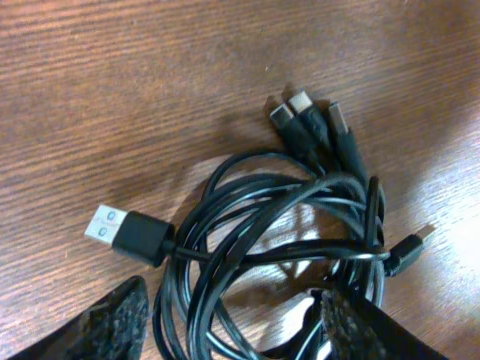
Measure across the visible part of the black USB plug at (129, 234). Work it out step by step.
Physical size ≈ 1.4 cm
Edges: (122, 251), (139, 213)
Apparent size = √((139 − 122)² + (251 − 213)²) = 42 px
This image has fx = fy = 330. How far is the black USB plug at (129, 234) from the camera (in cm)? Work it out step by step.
Distance = focal length × physical size ÷ apparent size = 330 × 1.4 ÷ 42 = 11.0 cm
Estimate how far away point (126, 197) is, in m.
0.123
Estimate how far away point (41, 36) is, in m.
0.105
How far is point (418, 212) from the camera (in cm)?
18.1
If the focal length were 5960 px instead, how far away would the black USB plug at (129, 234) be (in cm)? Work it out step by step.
Distance = focal length × physical size ÷ apparent size = 5960 × 1.4 ÷ 42 = 198.7 cm
